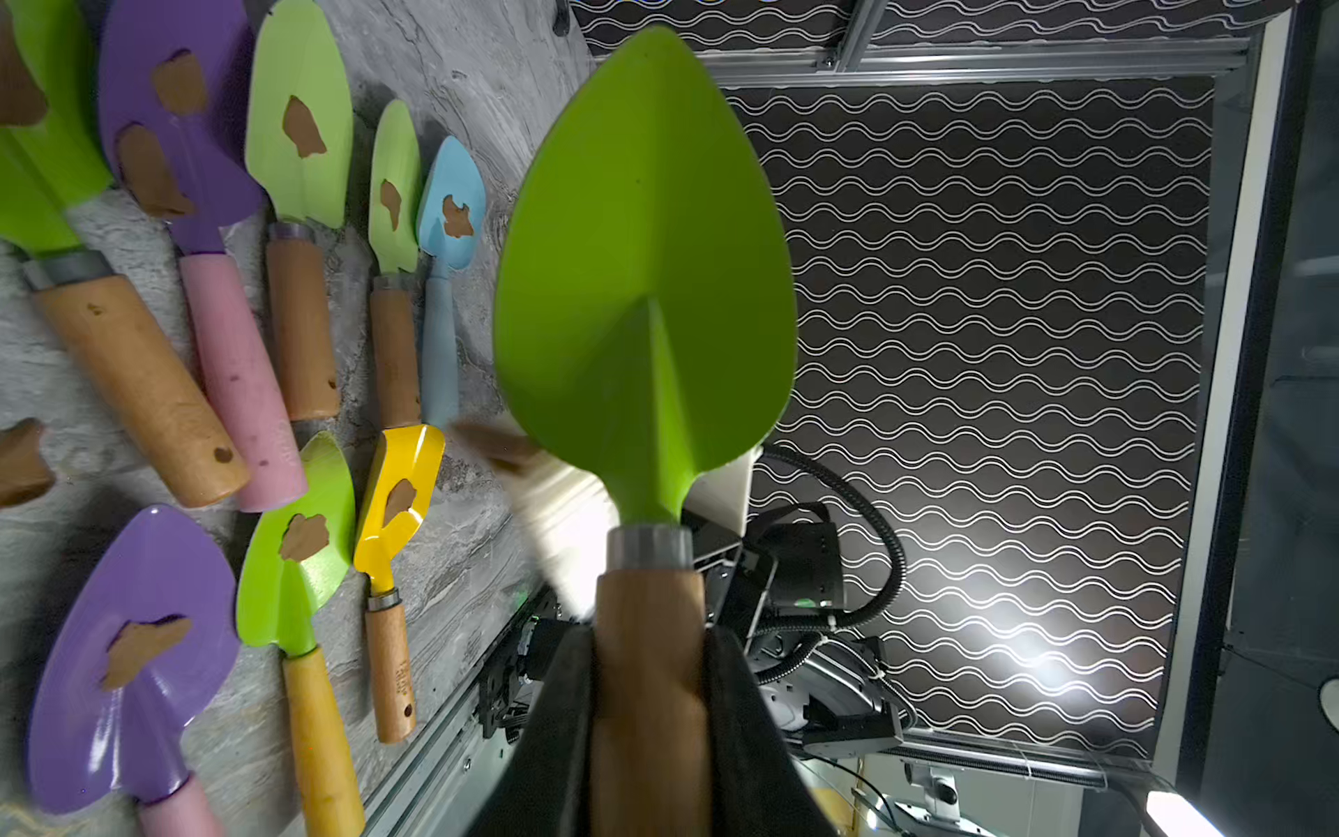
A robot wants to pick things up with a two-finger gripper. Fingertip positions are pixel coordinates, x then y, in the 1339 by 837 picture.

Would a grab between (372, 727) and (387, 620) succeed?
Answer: No

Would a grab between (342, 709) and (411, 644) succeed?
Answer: Yes

